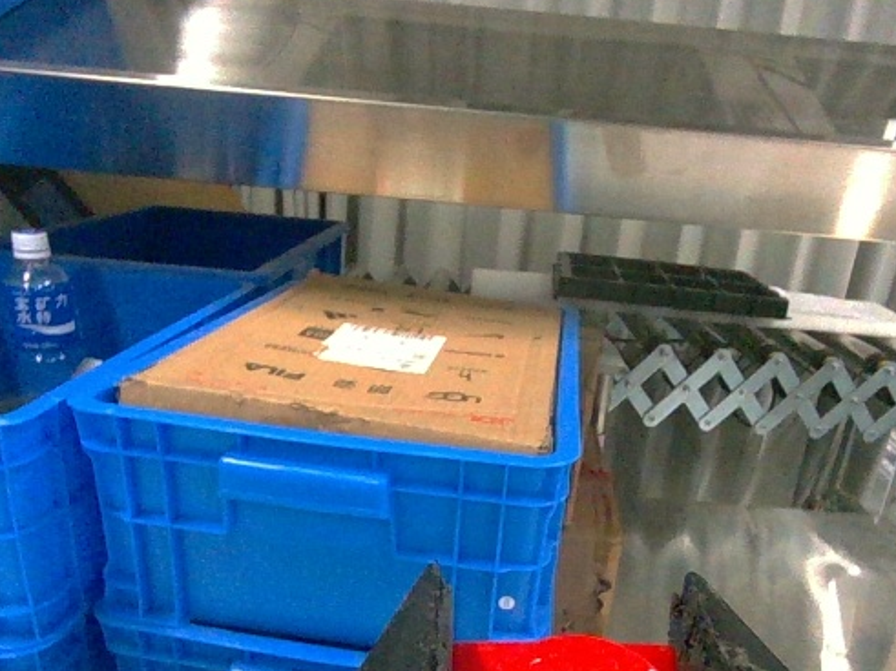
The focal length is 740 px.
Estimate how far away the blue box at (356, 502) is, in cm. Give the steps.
Actual size ~ 30.7 cm
Edges: (107, 537), (569, 473)
Apparent size = sqrt((569 - 107)**2 + (537 - 473)**2) = 466 px
Depth = focal length * actual size / apparent size = 740 * 30.7 / 466 = 48.8 cm
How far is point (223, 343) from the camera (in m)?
0.588
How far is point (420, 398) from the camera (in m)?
0.539
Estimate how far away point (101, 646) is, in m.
0.530
